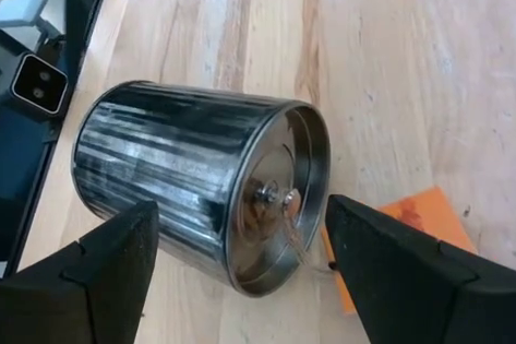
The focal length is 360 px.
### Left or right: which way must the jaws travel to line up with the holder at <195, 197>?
Looks like left.

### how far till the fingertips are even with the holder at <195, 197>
I'd say 0.7 centimeters.

